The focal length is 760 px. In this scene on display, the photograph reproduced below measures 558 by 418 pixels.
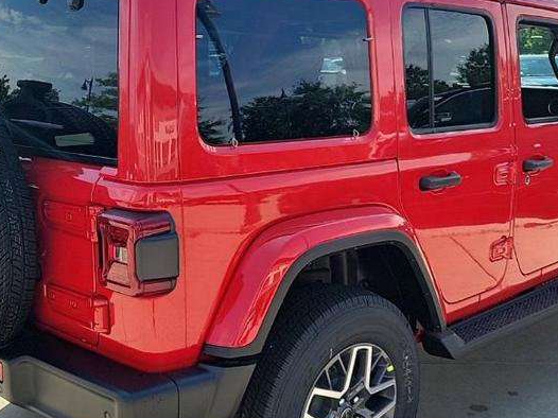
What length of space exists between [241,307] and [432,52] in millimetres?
1377

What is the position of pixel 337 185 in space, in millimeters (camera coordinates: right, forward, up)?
(202, 2620, 81)

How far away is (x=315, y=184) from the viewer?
2546 mm

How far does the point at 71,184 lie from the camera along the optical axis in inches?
92.6

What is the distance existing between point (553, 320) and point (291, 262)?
315 centimetres

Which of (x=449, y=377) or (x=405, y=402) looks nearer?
(x=405, y=402)

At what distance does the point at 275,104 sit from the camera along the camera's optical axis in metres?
2.49

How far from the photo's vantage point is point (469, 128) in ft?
10.6

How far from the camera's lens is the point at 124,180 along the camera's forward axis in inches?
86.7

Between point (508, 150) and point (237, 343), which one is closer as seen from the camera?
point (237, 343)

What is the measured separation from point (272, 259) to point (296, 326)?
30 centimetres

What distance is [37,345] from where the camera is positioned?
8.38 feet

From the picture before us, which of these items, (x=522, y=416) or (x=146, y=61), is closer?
(x=146, y=61)

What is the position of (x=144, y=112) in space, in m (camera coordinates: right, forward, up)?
(-0.38, 2.17, 0.27)

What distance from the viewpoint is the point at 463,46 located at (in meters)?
3.23

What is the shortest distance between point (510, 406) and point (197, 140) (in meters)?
2.34

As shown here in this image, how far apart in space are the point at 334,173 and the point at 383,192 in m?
0.26

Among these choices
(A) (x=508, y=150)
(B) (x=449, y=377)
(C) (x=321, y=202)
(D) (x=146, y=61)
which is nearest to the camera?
(D) (x=146, y=61)

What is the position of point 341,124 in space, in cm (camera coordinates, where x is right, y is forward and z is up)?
(22, 268, 29)

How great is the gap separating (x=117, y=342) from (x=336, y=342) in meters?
0.74

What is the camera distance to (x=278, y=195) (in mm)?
2429

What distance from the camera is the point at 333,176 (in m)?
2.61

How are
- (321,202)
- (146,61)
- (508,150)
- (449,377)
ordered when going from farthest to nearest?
1. (449,377)
2. (508,150)
3. (321,202)
4. (146,61)
